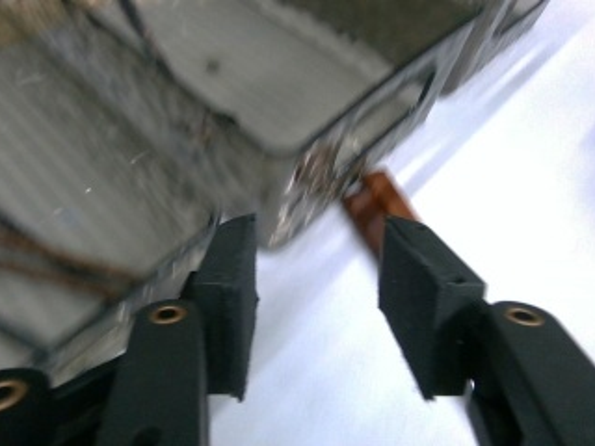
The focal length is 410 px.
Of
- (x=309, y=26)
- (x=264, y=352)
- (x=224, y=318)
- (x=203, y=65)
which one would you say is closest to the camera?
(x=224, y=318)

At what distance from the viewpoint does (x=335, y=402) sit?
17.4cm

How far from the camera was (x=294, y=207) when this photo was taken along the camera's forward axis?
0.179 m

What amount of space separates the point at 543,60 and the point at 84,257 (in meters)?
0.355

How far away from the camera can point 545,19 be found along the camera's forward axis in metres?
0.351

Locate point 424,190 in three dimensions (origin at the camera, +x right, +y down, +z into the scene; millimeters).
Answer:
(74, -19, 239)

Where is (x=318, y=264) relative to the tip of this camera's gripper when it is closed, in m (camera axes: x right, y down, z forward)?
(0.005, 0.014, 0.093)

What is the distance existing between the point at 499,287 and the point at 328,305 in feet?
0.300

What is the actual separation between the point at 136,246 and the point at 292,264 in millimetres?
79

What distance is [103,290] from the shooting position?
0.185m

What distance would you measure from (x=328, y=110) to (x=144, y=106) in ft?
0.392

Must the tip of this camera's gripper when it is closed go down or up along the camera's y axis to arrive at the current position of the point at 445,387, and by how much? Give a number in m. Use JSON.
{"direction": "down", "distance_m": 0.024}

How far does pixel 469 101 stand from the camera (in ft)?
0.935

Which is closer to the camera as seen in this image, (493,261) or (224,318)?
(224,318)

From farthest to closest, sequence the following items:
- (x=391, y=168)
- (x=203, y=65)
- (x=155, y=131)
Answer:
(x=203, y=65) → (x=391, y=168) → (x=155, y=131)

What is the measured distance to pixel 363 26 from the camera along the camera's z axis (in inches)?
10.72

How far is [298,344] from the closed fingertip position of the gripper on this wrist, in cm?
8.6

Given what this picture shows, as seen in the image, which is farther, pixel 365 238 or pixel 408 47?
pixel 408 47

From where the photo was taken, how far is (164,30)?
0.947ft

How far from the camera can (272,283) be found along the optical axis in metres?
0.199

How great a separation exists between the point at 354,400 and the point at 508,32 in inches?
10.51

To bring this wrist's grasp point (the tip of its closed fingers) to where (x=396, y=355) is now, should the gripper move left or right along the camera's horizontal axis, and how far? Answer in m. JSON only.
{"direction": "right", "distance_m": 0.040}

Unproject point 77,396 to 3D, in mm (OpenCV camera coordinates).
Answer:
(-35, 27, 62)

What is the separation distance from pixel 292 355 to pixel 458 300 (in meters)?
0.123

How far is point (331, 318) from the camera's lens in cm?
19.3

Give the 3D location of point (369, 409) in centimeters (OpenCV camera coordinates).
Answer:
(3.1, 8.1, 17.4)

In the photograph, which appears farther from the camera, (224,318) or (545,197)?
(545,197)
